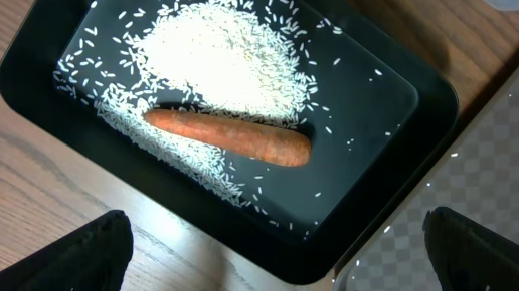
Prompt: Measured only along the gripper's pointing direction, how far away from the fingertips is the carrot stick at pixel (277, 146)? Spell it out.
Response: Five inches.

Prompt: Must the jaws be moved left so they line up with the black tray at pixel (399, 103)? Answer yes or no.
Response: No.

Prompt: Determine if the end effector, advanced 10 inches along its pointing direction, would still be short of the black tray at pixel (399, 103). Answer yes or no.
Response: No.

